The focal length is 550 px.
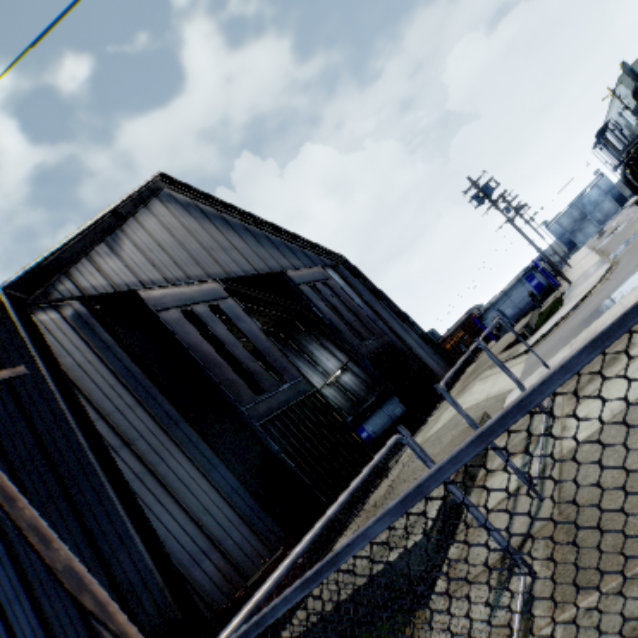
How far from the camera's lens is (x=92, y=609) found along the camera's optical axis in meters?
5.20

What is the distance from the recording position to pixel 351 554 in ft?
7.26

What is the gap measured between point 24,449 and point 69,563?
10.9 metres

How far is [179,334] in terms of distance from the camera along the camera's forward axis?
1924 cm

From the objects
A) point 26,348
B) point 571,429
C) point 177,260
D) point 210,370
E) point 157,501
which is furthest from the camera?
point 177,260

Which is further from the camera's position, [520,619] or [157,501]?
[157,501]

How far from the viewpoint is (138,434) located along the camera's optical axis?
15217 millimetres

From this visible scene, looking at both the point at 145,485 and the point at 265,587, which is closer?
the point at 265,587

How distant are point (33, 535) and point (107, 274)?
594 inches

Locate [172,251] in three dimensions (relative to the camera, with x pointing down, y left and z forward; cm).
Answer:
(-261, 567, 2325)

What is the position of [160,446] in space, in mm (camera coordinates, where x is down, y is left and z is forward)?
(3465, 4144, 15375)

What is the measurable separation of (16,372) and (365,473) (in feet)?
14.3

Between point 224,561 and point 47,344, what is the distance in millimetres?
7239

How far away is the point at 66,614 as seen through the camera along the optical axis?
14.0 m

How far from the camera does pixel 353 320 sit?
98.2 ft

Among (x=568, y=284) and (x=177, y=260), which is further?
(x=568, y=284)

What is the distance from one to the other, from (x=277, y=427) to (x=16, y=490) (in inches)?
534

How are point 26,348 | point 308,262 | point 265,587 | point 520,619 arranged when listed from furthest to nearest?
point 308,262, point 26,348, point 520,619, point 265,587

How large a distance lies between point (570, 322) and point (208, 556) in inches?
643

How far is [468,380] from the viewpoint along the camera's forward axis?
90.9 ft

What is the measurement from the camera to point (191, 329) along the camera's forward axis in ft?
65.3

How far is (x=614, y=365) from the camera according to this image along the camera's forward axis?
10.1m

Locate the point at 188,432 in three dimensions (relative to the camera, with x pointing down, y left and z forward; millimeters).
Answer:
(3313, 3653, 16380)
